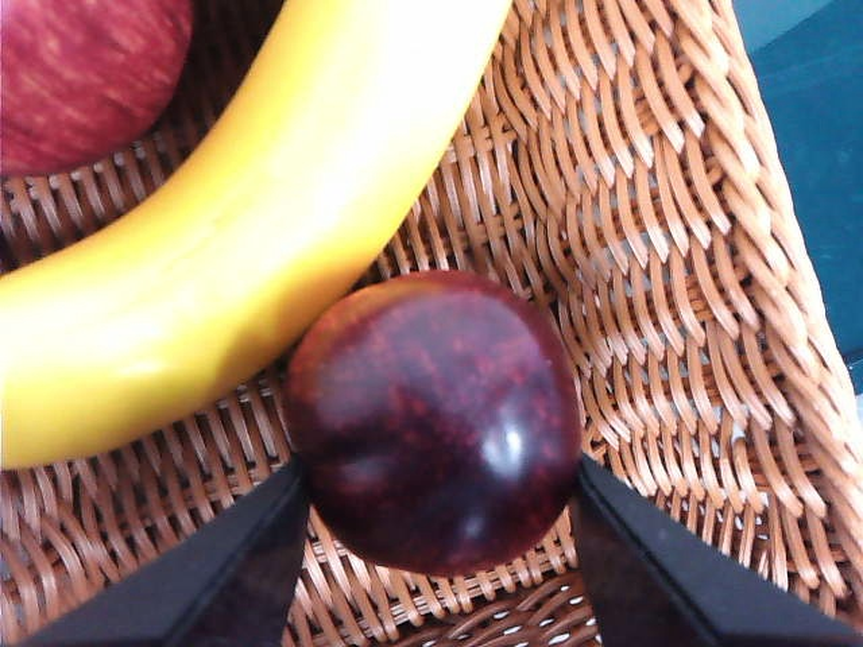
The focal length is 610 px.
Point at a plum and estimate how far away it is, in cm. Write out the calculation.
Location: (432, 419)
Opposite edges: (393, 278), (480, 570)
Span in pixels = sqrt((480 - 393)^2 + (570 - 278)^2) = 305 px
Real span: about 5.5 cm
Distance = focal length * real span / span in pixels = 610 * 5.5 / 305 = 11.0 cm
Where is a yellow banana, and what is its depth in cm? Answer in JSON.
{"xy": [244, 258], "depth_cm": 11.4}
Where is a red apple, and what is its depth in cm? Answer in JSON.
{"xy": [81, 69], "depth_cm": 10.5}
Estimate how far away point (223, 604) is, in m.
0.082
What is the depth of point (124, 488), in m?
0.151
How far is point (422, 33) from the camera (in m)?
0.112
